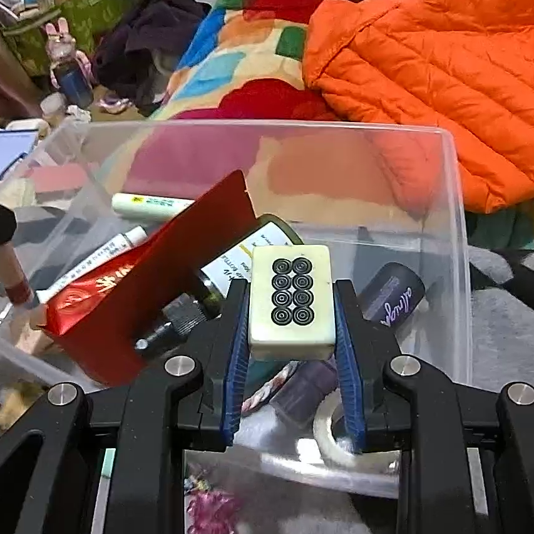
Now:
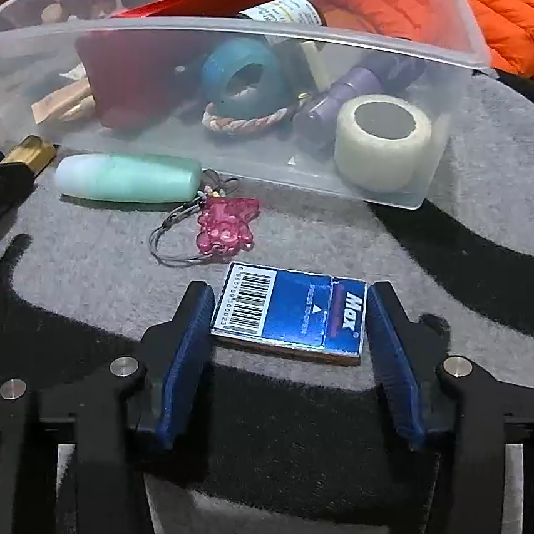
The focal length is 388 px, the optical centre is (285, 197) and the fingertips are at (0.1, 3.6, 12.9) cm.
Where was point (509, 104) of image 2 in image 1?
[518, 330]
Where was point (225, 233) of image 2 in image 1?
[209, 525]
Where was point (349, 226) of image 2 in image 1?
[324, 517]
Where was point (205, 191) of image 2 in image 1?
[190, 481]
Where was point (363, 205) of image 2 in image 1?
[340, 495]
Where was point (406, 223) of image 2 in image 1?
[382, 512]
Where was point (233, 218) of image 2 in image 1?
[216, 511]
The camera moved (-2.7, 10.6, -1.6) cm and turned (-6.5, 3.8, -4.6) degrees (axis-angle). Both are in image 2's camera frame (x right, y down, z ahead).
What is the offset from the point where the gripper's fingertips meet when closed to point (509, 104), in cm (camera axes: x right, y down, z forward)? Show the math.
Same point in image 1: (518, 330)
Lens distortion: too large to triangulate
Estimated depth ≈ 18.5 cm
Right of the camera ≈ 12.5 cm
Down from the camera ≈ -5.2 cm
From the fingertips = (right, down, depth) - fingertips = (12.5, -5.2, 18.5) - (0.1, 3.6, 12.9) = (12.4, -8.8, 5.6) cm
Between the fingers? no
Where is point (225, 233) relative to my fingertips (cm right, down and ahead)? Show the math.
Same point in image 1: (209, 525)
Lens distortion: too large to triangulate
Estimated depth ≈ 14.4 cm
Right of the camera = (x - centre x) × depth / focal length = (225 - 285) × 14.4 / 388 = -2.2 cm
Down from the camera = (y - centre y) × depth / focal length = (233 - 197) × 14.4 / 388 = 1.3 cm
From the fingertips = (right, down, depth) - fingertips = (-2.2, 1.3, 14.4) - (0.1, 3.6, 12.9) = (-2.3, -2.3, 1.5) cm
Between the fingers? no
